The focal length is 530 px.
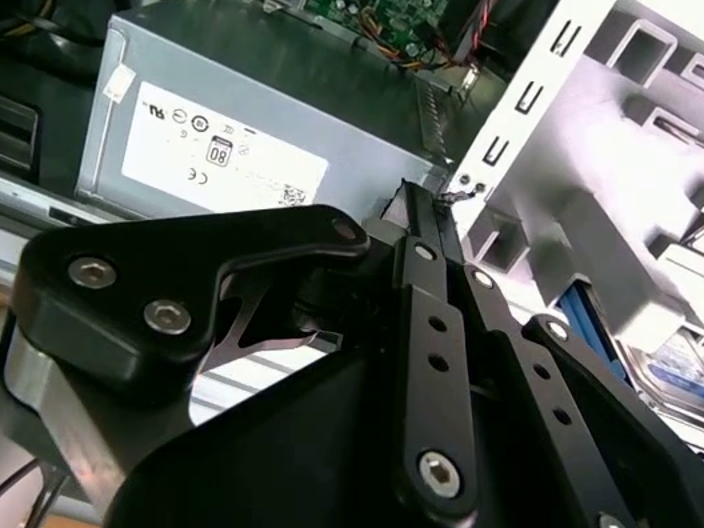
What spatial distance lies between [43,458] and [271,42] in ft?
0.697

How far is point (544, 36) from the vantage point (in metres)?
0.167

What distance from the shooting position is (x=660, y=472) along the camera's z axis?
0.087 meters

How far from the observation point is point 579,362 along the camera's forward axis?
108 millimetres

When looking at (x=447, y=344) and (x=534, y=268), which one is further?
(x=534, y=268)

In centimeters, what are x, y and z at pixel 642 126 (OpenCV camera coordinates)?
(18.3, -8.7, 32.0)

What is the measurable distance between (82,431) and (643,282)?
0.909ft

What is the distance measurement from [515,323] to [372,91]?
0.587 ft

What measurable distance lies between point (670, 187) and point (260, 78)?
0.309 m

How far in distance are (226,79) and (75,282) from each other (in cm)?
14.5

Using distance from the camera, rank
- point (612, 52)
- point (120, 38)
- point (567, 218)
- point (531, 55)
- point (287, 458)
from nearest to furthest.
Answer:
point (287, 458) → point (531, 55) → point (120, 38) → point (612, 52) → point (567, 218)

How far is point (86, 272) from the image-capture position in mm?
76

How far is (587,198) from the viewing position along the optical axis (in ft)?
1.199

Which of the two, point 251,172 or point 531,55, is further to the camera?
point 251,172

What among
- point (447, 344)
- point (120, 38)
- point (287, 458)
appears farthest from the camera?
point (120, 38)

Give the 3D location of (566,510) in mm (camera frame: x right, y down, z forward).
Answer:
(27, 31, 66)

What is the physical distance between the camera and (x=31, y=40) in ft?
1.101

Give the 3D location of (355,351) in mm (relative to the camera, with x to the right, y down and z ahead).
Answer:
(1, 15, 91)

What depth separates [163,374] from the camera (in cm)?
7.1

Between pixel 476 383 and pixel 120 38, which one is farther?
pixel 120 38

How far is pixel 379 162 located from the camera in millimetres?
211

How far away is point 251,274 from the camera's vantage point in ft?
0.309
